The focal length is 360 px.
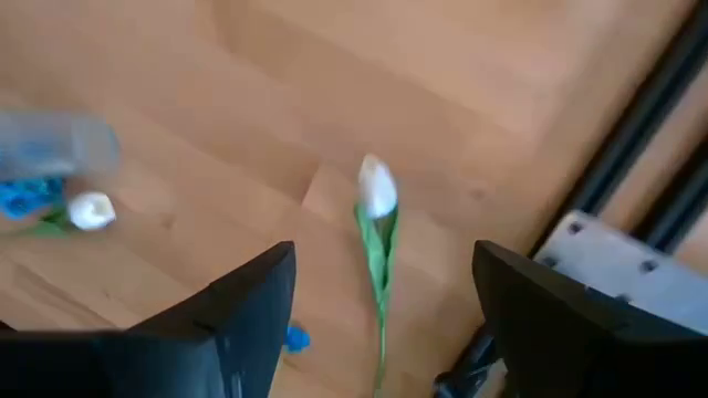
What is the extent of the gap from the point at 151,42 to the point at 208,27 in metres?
0.066

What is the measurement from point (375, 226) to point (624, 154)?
199mm

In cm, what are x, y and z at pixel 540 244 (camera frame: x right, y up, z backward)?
(15.4, -3.8, -29.2)

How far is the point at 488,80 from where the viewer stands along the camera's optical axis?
0.956 ft

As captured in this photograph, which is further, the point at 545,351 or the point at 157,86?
the point at 157,86

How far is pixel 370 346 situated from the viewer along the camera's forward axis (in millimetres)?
355

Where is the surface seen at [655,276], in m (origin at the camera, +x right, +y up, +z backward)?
(0.226, -0.059, -0.266)

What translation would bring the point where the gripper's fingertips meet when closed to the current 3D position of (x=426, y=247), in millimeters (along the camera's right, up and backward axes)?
(57, -25, -216)

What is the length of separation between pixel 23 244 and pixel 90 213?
6.33 inches

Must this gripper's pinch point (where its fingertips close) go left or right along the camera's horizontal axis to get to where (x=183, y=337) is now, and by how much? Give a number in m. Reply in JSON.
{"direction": "left", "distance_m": 0.036}

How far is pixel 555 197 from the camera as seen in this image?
294 mm

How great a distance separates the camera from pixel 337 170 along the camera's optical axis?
0.332m

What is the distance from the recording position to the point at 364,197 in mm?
324

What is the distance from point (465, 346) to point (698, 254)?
0.191 m

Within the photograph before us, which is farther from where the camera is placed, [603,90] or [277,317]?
[603,90]

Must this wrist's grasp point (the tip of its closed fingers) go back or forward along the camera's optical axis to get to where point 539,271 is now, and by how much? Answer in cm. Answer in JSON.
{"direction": "back", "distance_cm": 2.6}

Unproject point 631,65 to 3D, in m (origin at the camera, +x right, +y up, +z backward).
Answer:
(0.209, 0.099, -0.267)

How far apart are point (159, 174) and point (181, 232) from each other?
0.216 ft

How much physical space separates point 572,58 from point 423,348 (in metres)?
0.280

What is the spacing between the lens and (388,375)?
35.5 centimetres

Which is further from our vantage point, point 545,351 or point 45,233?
point 45,233

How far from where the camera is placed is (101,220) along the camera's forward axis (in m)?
0.377

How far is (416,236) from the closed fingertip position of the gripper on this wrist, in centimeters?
22.2

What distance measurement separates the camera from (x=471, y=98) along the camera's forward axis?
0.973 feet

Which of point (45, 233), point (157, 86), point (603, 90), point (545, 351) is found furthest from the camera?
point (45, 233)

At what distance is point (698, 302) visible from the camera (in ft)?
0.856

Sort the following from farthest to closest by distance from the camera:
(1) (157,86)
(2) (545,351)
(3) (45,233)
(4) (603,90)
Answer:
(3) (45,233) → (1) (157,86) → (4) (603,90) → (2) (545,351)
